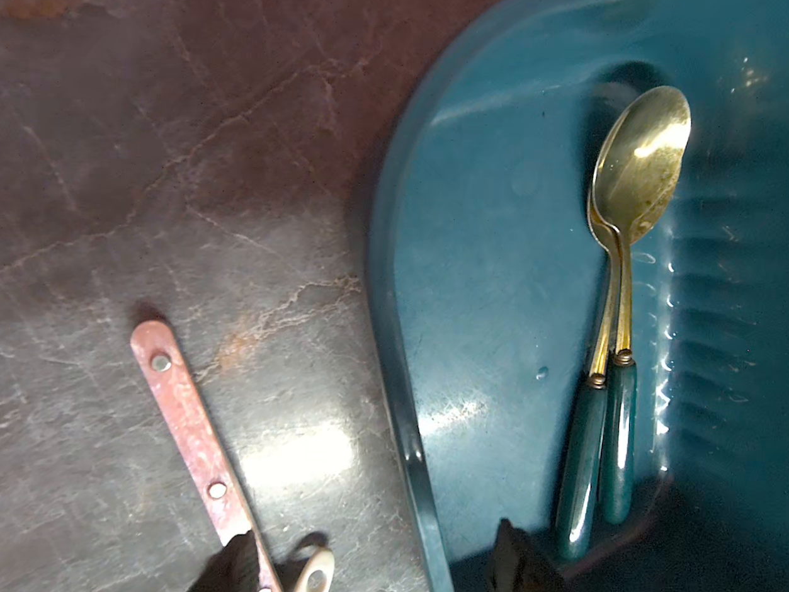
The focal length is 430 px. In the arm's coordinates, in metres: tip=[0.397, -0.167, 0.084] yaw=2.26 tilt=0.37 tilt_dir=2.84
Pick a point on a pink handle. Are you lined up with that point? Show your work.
Pink handle: at (198, 434)
Going straight down, the gripper lands at: (320, 406)
Error right in the picture ≈ -0.041 m
Error up in the picture ≈ 0.002 m
Picture right, in the arm's axes = (cos(yaw), sin(yaw)) = (cos(2.26), sin(2.26)) = (-0.636, 0.772)
Picture up, in the arm's axes = (-sin(yaw), cos(yaw)) = (-0.772, -0.636)
Move = error right · picture right + error up · picture up = -0.041 · (-0.636, 0.772) + 0.002 · (-0.772, -0.636) = (0.025, -0.033) m
Goal = tip + move = (0.397, -0.167) + (0.025, -0.033) = (0.422, -0.200) m
Distance to move = √(0.025² + (-0.033)²) = 0.041 m
Lined up (within 0.02 m)? 0.041 ≥ 0.02, so no
